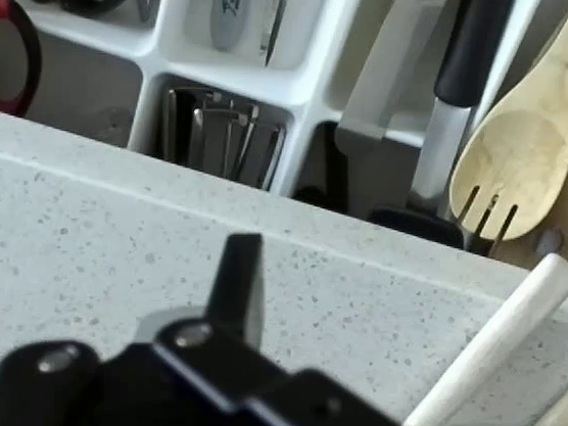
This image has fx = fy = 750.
### Tell me how far into the scene the tray at 248,78 sits, measured from the camera.
448 mm

### Estimate the camera's range to the slotted spoon at 529,127.
421 mm

### need distance the slotted spoon at 529,127 to the stick at 495,348
135 mm

### Check if the surface at 243,168 is closer to camera than the stick at 495,348.
no

### checking depth order, the surface at 358,242 or the surface at 519,145 nearer the camera?
the surface at 358,242

### How far into the scene is the surface at 325,284, counting from the camera?
358 mm

### What depth would a depth sensor at the camera report for the surface at 411,262?
361 mm

